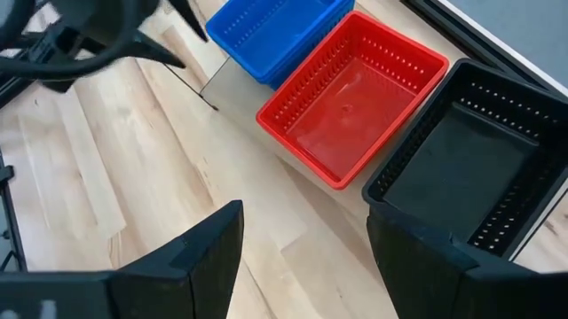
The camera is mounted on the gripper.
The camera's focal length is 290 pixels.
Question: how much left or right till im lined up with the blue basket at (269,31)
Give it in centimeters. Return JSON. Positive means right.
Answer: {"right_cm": -3.0}

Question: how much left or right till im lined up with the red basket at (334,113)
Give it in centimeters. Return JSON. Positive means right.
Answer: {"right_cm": 5.0}

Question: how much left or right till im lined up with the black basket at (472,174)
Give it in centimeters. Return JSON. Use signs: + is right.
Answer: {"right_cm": 17.5}

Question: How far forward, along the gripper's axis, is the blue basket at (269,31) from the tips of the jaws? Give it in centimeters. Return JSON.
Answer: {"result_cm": 34.2}

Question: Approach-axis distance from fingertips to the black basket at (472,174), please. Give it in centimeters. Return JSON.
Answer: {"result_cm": 16.3}

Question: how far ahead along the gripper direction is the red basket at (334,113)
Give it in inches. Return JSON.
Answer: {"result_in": 9.6}

